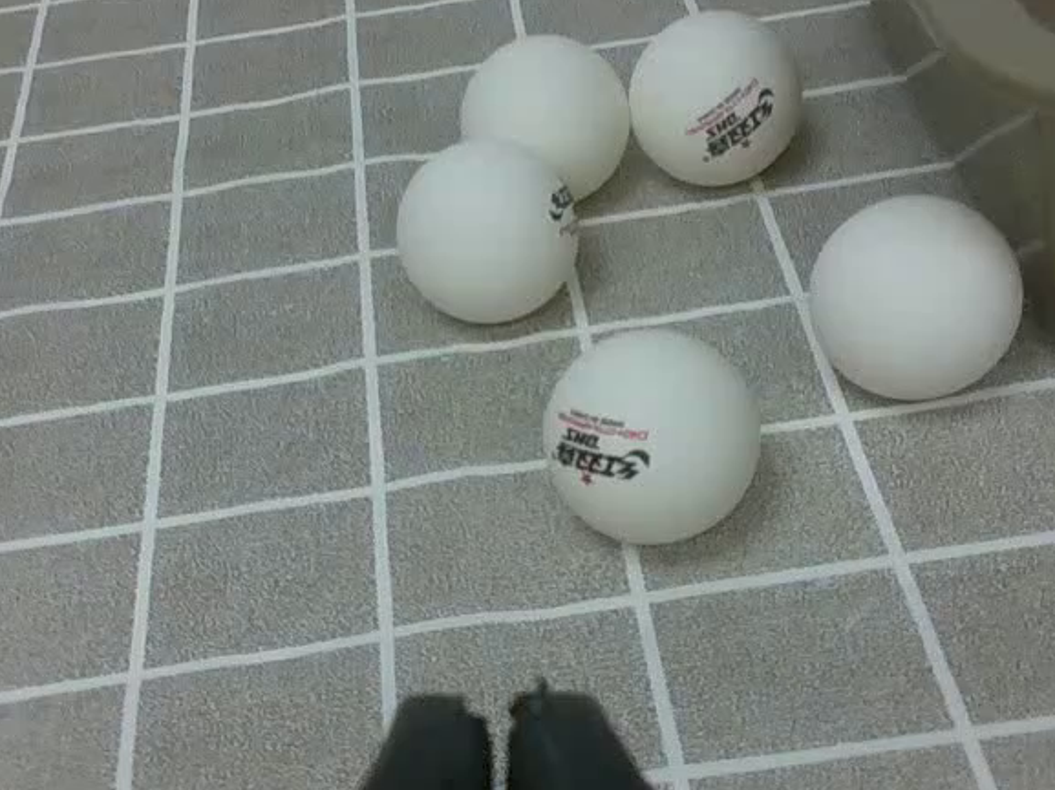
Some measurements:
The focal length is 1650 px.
Seen from the camera, the white ball at column 651, row 423 lies at a depth of 298 millimeters.
The breadth of the white ball at column 651, row 423 is about 40 millimeters.
